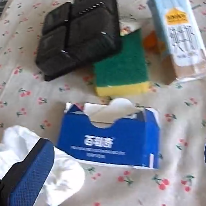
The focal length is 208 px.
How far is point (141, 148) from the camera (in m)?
0.195
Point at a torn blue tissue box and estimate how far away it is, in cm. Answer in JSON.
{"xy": [108, 140], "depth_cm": 20.0}
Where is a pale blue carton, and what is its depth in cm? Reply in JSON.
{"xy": [177, 33], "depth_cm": 23.0}
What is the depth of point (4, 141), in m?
0.164
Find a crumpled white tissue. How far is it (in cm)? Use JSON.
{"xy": [66, 180], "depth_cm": 17.1}
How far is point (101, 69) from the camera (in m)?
0.232
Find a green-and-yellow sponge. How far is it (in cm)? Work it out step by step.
Location: (122, 66)
Opposite edges: (93, 70), (145, 60)
Apparent size = sqrt((145 - 93)^2 + (70 - 60)^2) = 53 px
True size: about 6.1 cm
Distance from the camera = focal length * true size / apparent size = 208 * 6.1 / 53 = 23.9 cm
